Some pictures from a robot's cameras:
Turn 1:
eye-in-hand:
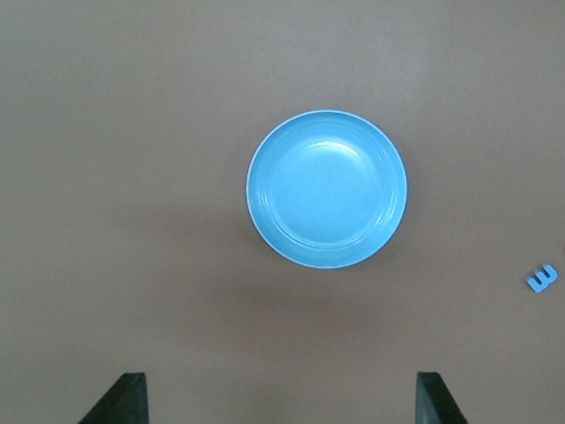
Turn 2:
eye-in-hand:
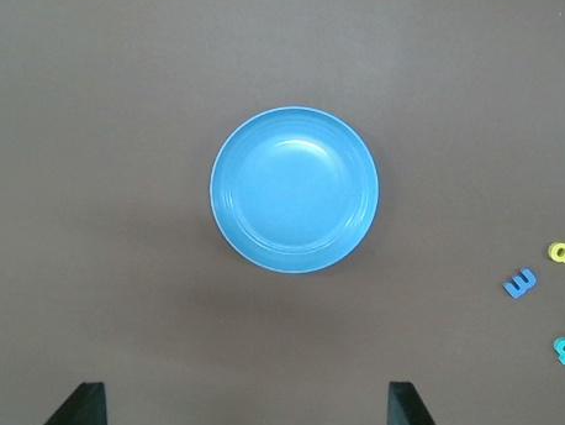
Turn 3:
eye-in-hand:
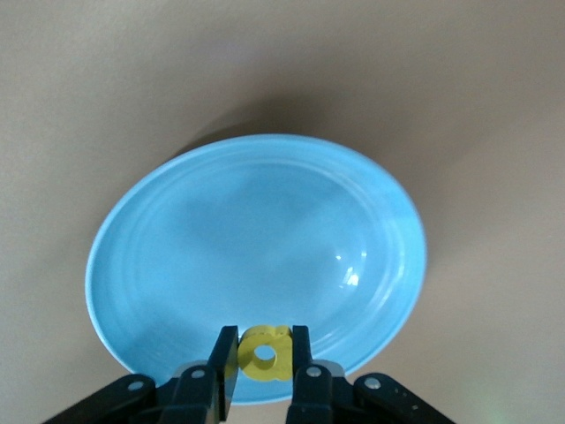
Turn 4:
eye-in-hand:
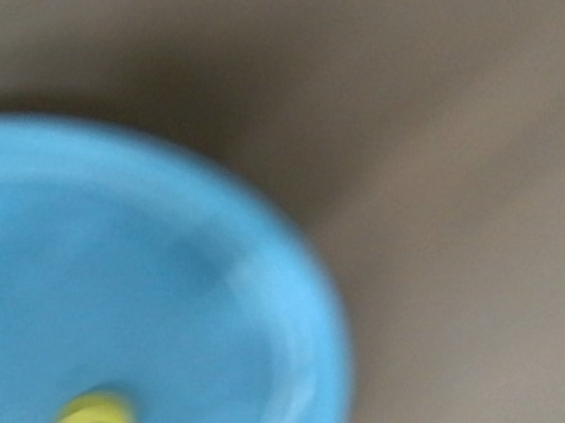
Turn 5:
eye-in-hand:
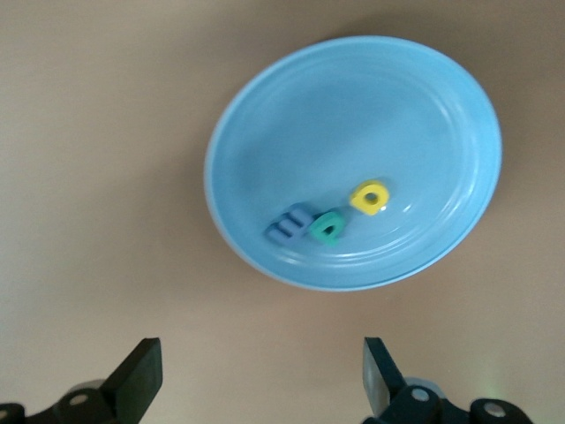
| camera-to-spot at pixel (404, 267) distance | 11.2 inches |
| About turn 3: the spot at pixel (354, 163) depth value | 7.0 inches |
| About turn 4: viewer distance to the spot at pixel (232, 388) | 8.1 inches |
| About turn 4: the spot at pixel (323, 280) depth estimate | 8.3 inches |
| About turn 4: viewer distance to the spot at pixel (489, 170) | 8.4 inches |
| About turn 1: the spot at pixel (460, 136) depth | 22.0 inches |
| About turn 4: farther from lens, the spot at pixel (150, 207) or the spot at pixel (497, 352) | The spot at pixel (497, 352) |
